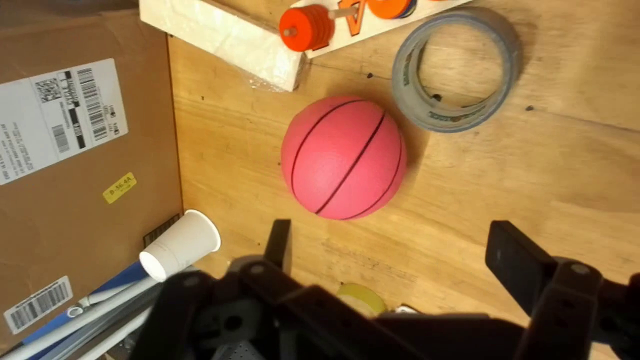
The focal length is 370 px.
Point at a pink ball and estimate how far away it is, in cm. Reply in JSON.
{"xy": [343, 155], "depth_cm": 30.3}
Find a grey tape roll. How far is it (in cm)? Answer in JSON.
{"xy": [443, 118], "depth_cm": 31.5}
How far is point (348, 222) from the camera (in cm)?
47.5
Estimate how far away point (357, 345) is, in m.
0.077
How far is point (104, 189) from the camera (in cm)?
49.7
